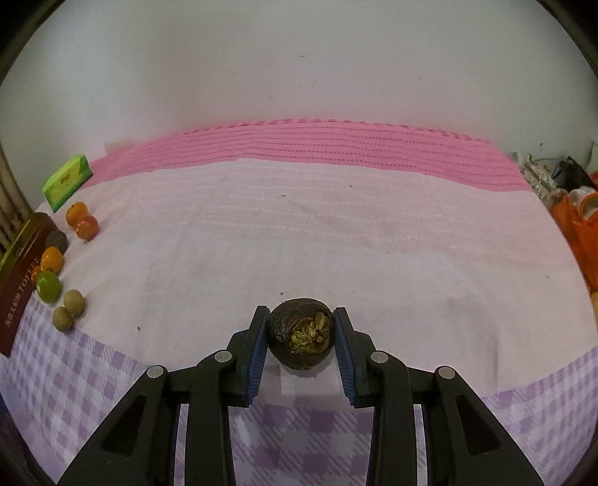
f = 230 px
Range to the surface at (448, 355)? [inches]
4in
Range to the dark wrinkled fruit at pixel (299, 344)? [inches]
4in
Range to the surface at (239, 351)? [inches]
3in
